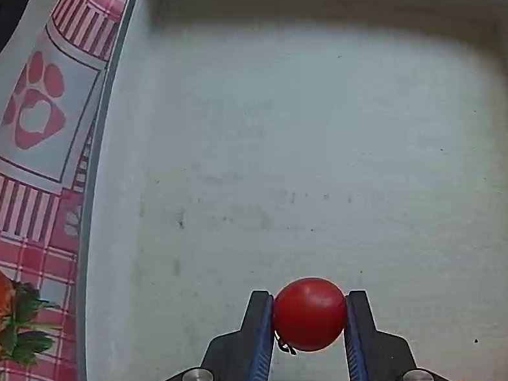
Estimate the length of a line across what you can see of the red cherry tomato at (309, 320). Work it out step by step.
Physical size ~ 2.3 cm
Endpoints: (309, 277), (309, 352)
Size in pixels = 352 - 277 = 75 px
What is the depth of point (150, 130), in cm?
18.2
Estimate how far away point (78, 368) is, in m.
0.130
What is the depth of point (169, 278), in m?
0.168
